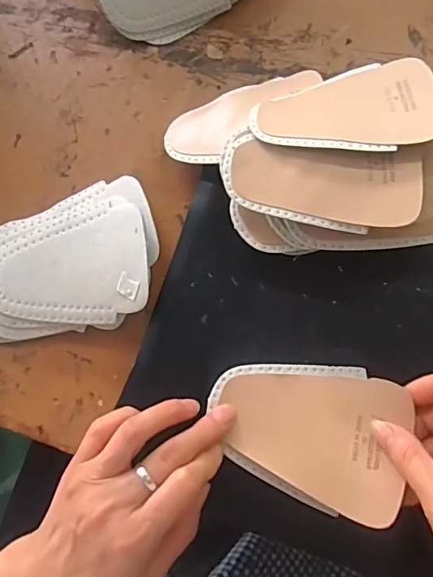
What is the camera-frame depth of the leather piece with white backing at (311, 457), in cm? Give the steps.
Edge pixels: (206, 411), (415, 412)
Physical size across the view ≈ 13.7 cm
Size in the image = sqrt((415 - 206)^2 + (412 - 411)^2) = 209 px
Focal length ≈ 510 px
Depth = focal length * physical size / size in the image = 510 * 13.7 / 209 = 33.4 cm
